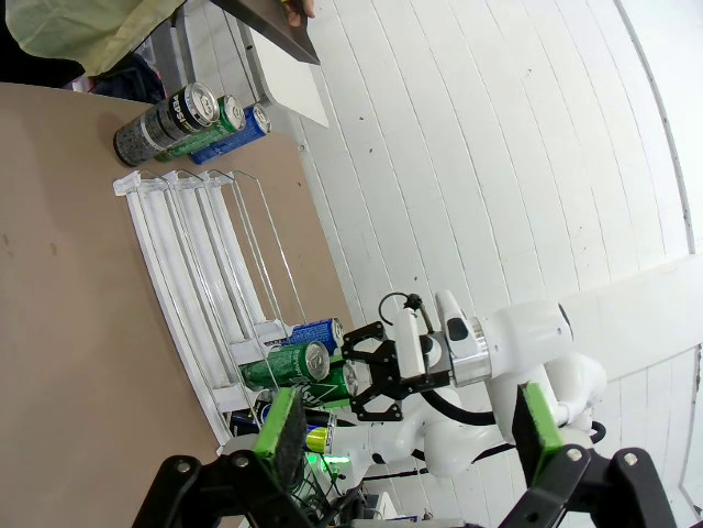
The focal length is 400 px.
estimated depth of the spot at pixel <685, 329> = 171 cm.
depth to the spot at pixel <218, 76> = 193 cm.
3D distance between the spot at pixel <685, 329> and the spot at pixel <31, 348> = 261 cm.
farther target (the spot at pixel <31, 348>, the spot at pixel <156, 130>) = The spot at pixel <156, 130>.
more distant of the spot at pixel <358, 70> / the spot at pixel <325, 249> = The spot at pixel <358, 70>.
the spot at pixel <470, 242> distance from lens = 193 cm.
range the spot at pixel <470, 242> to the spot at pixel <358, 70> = 104 cm.
